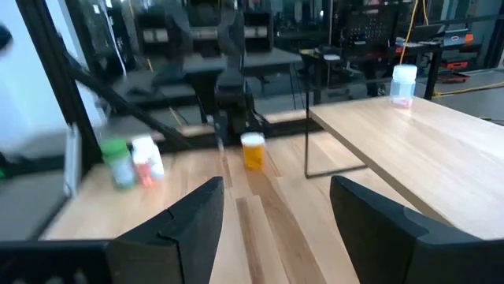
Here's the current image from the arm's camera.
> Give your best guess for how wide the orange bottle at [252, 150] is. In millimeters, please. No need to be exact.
~44 millimetres.
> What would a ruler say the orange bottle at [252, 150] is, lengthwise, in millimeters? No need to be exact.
~80 millimetres.
